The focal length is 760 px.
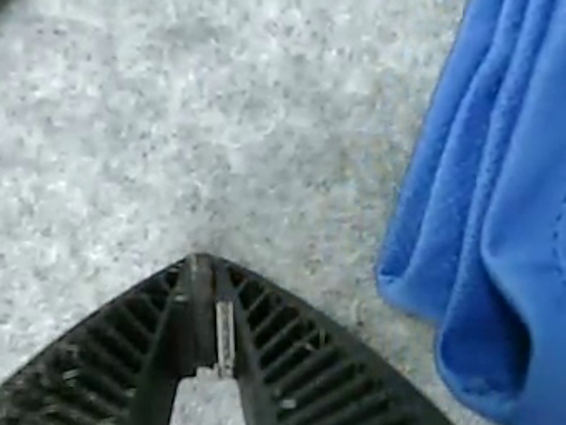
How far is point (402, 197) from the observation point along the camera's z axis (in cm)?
12.0

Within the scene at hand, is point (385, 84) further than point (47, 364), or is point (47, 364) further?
point (385, 84)

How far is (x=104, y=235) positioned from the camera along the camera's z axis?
0.122m

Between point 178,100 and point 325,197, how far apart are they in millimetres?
28

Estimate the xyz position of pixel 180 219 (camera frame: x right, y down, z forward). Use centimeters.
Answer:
(-1.7, 0.1, 12.2)

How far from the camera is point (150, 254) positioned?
123 mm

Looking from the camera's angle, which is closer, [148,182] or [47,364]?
[47,364]

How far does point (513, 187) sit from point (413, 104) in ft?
0.064

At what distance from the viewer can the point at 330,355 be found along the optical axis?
9.9 cm

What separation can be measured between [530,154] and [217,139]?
0.047 meters

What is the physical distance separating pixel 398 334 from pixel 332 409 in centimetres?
4.0

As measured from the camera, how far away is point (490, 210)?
116mm

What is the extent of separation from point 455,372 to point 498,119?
0.133 ft

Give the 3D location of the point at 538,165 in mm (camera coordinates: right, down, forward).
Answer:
(38, -7, 116)

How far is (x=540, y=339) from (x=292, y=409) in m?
0.047

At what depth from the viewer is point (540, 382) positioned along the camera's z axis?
0.396 feet

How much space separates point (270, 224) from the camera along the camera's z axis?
0.123 metres

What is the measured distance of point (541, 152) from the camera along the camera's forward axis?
11.5cm

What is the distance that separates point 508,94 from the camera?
0.114 meters

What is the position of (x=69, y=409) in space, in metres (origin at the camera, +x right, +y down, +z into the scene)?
(-0.024, 0.022, 0.086)
